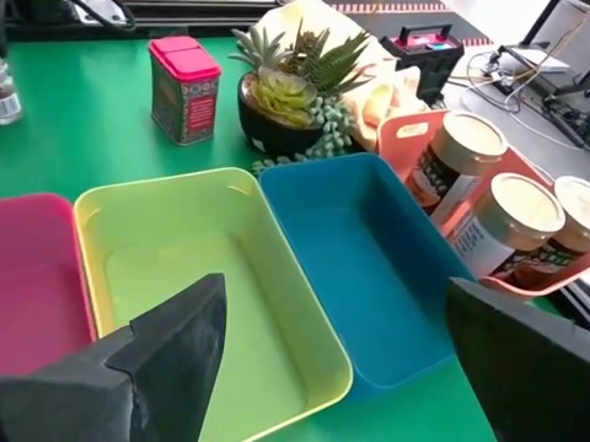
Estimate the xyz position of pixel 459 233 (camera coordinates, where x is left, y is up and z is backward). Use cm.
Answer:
(-13.5, -1.1, -32.6)

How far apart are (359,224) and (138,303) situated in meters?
0.21

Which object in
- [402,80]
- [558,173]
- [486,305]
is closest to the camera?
[486,305]

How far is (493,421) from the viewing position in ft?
0.28

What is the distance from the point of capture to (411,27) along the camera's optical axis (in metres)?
1.85

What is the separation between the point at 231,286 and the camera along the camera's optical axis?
324 mm

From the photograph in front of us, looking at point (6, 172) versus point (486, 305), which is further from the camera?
point (6, 172)

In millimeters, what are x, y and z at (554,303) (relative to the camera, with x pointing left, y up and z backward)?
(-256, -82, -387)

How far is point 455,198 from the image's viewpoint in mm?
359

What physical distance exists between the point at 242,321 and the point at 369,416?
0.376ft

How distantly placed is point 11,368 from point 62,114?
0.26 metres

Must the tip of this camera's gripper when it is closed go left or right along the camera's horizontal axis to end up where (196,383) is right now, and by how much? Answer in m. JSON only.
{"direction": "left", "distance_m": 0.034}

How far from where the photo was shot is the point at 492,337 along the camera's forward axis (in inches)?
3.31

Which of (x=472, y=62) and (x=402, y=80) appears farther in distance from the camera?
(x=472, y=62)

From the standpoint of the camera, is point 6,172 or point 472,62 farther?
point 472,62

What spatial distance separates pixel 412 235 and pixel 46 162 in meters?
0.33

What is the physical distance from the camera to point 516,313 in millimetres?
79

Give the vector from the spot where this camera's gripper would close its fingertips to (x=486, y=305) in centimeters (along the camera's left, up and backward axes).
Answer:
(-2.9, 0.1, 2.3)

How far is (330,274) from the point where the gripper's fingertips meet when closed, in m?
0.25

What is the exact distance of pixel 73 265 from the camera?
0.991 feet

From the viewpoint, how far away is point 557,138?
8.181 feet

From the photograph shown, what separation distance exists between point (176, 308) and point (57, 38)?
52.3 centimetres

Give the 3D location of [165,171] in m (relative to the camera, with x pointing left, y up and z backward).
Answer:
(0.124, 0.048, -0.388)

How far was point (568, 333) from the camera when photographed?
0.07m

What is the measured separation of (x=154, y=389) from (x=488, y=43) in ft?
12.49

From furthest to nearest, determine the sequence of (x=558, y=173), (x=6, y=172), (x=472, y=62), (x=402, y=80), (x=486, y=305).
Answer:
(x=472, y=62)
(x=558, y=173)
(x=402, y=80)
(x=6, y=172)
(x=486, y=305)

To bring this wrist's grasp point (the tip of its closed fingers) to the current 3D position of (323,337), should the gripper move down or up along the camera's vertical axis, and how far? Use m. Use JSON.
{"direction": "down", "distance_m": 0.054}
